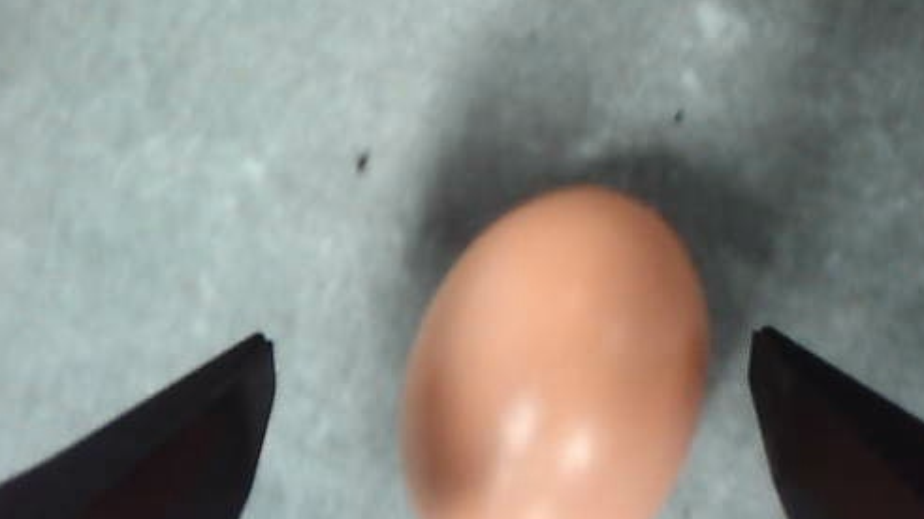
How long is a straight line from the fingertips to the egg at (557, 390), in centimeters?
1.4 cm
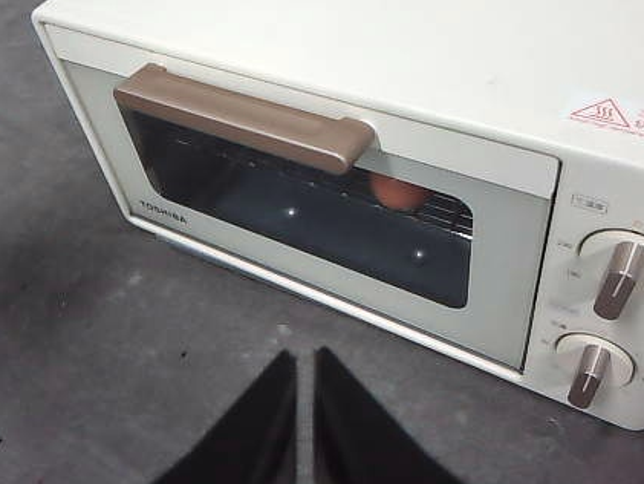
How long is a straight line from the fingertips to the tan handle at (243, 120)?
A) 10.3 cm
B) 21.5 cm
B
